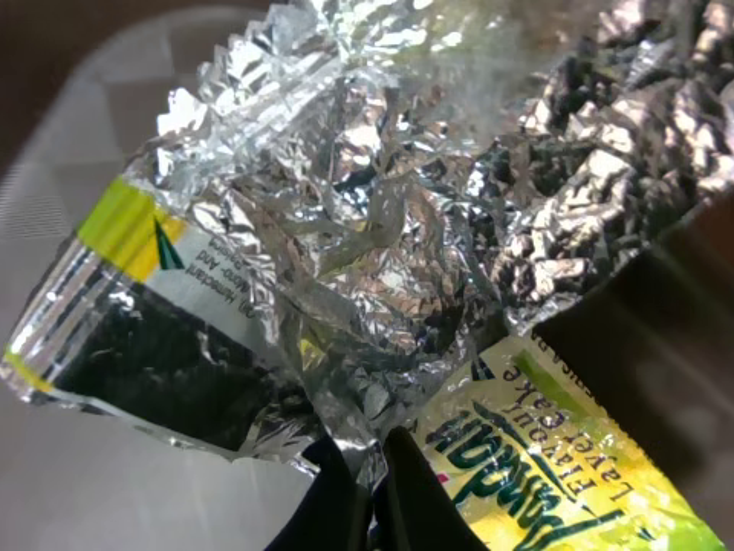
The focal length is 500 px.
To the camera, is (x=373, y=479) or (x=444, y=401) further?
(x=444, y=401)

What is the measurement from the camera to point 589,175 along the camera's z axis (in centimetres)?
8.8

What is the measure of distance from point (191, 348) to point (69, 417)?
1.44 inches

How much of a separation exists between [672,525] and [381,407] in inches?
2.72

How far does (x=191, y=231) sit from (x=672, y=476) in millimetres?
116

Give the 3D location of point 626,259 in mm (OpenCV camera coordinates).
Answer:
(49, -3, 93)

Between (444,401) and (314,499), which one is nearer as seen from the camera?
(314,499)

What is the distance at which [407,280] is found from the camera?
0.287ft

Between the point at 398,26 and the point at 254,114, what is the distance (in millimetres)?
28

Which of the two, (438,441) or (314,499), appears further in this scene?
(438,441)

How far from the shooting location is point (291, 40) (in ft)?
0.267

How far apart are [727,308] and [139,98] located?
0.394 ft

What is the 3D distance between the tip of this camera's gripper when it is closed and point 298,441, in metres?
0.014

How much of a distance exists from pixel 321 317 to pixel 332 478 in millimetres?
28

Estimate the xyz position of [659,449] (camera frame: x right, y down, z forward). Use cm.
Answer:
(6.5, 3.9, 10.9)

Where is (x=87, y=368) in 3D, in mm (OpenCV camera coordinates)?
(-49, 16, 88)

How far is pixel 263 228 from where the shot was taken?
8.6 cm

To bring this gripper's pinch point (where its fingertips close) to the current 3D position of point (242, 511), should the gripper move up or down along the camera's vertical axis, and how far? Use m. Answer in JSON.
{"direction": "down", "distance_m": 0.019}

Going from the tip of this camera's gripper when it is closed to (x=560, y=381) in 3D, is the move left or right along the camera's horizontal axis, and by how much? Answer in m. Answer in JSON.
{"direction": "right", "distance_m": 0.039}

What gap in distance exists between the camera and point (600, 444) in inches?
3.98

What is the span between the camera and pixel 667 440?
10.9 cm

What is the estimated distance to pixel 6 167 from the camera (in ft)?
0.288

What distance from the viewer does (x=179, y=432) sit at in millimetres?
92

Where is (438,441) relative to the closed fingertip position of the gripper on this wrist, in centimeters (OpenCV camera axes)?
(1.4, 0.0, 0.5)

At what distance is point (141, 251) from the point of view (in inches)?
3.38
